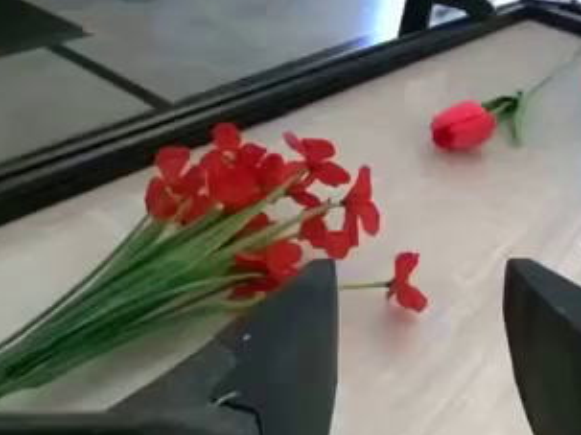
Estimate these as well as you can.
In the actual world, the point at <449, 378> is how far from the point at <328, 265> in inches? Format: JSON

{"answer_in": 7.1}

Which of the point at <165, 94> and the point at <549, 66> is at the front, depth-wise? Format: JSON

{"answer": "point at <549, 66>"}

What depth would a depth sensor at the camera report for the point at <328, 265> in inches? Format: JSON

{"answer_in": 4.1}

